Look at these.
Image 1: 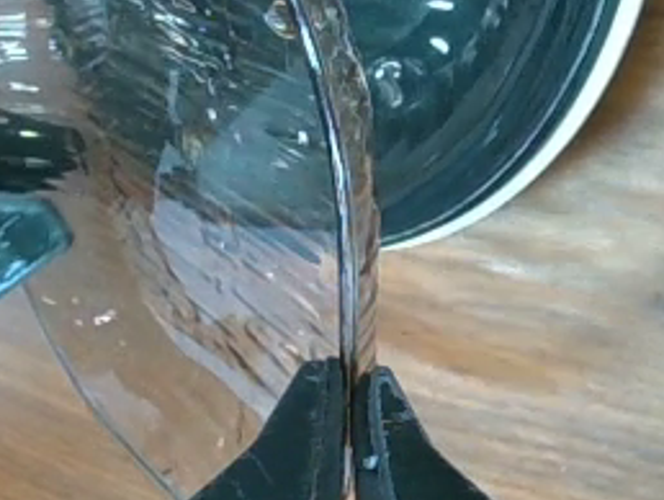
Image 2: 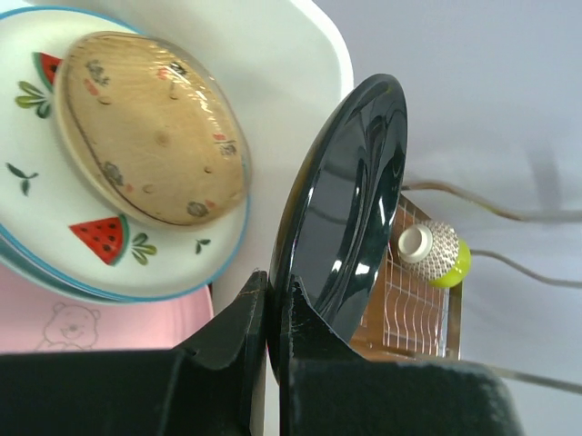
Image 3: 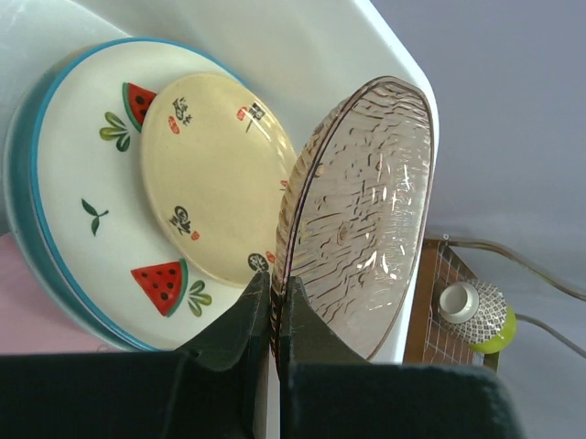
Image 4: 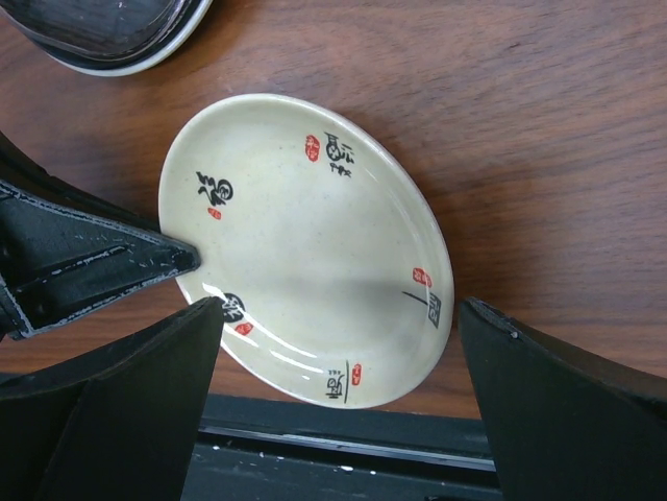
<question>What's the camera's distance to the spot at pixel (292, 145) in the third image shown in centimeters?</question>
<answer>The depth is 32.0 cm.</answer>
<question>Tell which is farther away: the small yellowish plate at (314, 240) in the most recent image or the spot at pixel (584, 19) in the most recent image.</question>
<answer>The small yellowish plate at (314, 240) in the most recent image, by depth.</answer>
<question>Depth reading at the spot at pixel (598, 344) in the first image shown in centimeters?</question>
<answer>The camera is 20.1 cm from the spot at pixel (598, 344) in the first image shown.</answer>
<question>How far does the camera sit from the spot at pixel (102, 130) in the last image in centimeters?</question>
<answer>Somewhere near 23.0 cm.</answer>
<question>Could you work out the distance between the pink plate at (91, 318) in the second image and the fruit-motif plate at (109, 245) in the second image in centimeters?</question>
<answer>Close to 5.7 cm.</answer>
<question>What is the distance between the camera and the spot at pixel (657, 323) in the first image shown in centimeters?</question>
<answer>I'd estimate 19.0 cm.</answer>
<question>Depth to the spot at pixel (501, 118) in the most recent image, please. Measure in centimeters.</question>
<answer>The camera is 16.2 cm from the spot at pixel (501, 118) in the most recent image.</answer>
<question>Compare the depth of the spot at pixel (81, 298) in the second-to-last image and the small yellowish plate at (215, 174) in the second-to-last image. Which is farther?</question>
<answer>The small yellowish plate at (215, 174) in the second-to-last image is farther.</answer>
